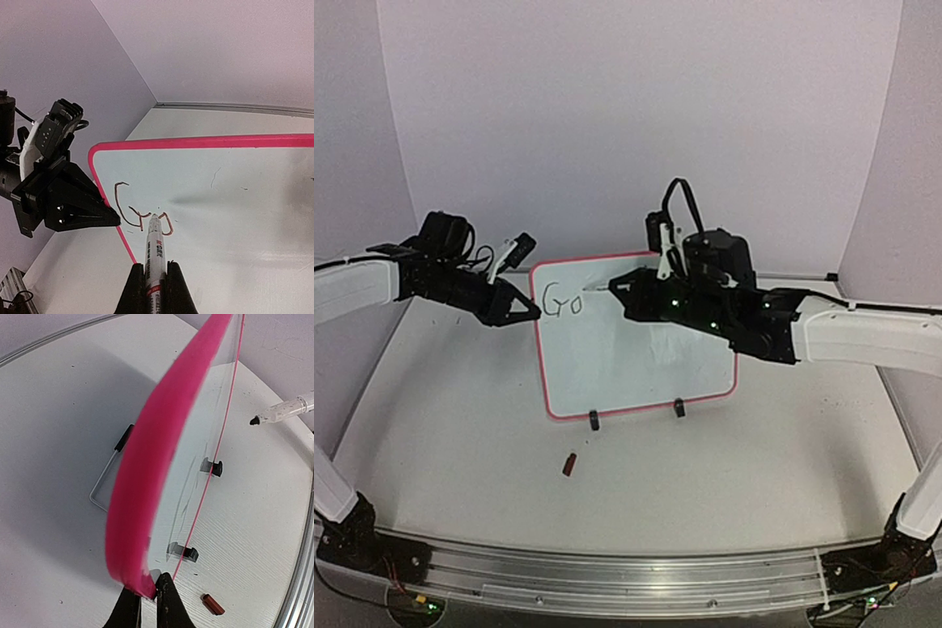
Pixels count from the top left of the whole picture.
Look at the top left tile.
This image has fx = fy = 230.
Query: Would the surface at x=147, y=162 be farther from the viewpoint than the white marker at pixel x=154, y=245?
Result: yes
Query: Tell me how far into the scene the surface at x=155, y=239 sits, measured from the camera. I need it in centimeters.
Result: 11.8 cm
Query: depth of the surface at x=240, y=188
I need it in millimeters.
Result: 129 mm
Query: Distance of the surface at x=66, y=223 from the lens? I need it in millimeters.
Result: 229 mm
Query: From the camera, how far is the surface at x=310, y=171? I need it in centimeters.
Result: 9.9 cm
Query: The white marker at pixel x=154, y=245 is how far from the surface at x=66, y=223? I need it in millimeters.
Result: 157 mm
